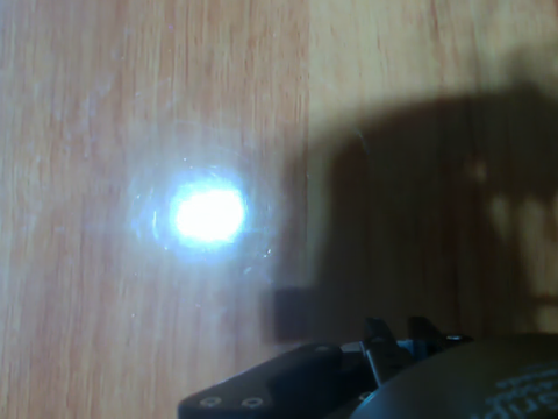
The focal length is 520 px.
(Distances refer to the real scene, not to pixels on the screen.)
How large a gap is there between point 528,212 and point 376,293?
98 mm

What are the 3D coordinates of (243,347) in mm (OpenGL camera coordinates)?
(-19, -74, -285)

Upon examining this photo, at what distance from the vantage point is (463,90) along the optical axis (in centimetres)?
28.8

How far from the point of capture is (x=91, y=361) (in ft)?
0.926

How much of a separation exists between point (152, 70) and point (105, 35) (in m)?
0.030

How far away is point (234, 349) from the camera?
11.21 inches

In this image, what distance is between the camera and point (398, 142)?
0.287 m

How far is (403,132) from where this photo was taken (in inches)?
11.31

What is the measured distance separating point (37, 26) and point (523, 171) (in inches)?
10.72

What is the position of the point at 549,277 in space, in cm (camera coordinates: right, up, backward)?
(15.3, -3.8, -29.1)

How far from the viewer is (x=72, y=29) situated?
0.923 feet

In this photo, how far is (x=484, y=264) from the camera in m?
0.289

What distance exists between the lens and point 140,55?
0.927ft

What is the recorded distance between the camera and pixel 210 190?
0.932 ft

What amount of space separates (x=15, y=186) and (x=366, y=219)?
7.29 inches

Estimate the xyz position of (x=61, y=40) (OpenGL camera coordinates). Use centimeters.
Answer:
(-11.3, 8.8, -28.1)

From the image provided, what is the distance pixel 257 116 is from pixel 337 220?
0.071 m

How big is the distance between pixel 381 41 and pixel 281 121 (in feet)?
0.232
